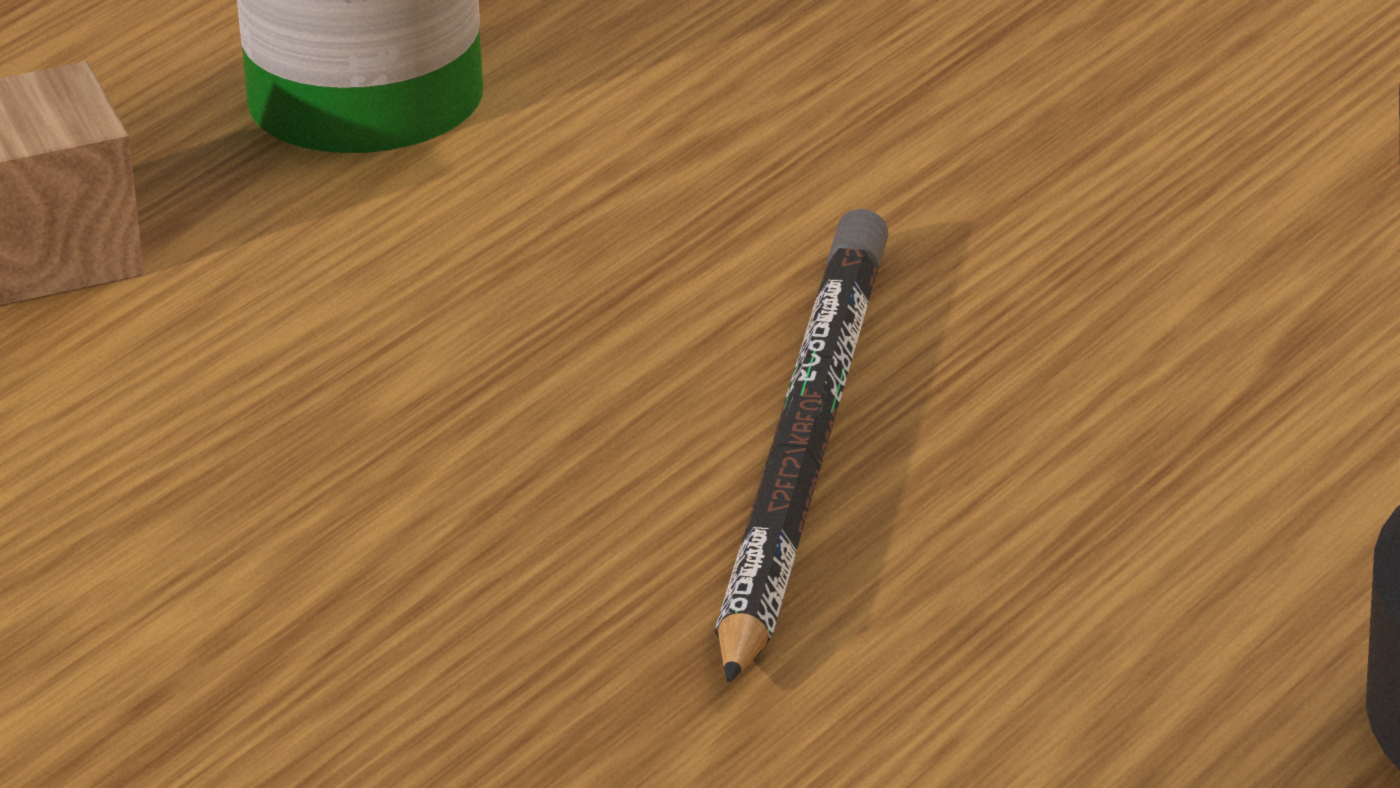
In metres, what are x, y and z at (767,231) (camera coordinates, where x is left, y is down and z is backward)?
(-0.013, -0.031, -0.920)

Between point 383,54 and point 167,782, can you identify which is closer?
point 167,782

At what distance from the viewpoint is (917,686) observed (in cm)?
79.5

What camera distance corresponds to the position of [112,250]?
907 mm

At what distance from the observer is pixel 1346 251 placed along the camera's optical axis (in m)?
0.907

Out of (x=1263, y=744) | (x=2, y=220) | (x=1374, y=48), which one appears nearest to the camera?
(x=1263, y=744)

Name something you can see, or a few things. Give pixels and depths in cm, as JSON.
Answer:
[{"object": "pencil", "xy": [800, 441], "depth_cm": 84.1}]

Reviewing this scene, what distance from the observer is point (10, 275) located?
902 mm

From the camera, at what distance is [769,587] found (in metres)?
0.805

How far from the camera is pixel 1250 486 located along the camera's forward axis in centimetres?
84.1

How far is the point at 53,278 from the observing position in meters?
0.906

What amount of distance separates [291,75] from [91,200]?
0.202 ft

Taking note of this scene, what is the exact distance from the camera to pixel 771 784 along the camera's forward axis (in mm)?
773

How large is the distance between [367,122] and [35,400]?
0.105 m

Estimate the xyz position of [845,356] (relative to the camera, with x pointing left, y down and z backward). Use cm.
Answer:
(-2.6, -0.7, -86.9)

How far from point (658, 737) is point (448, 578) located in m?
0.060

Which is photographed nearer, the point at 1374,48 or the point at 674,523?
the point at 674,523

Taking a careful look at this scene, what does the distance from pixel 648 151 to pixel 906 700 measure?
0.190m
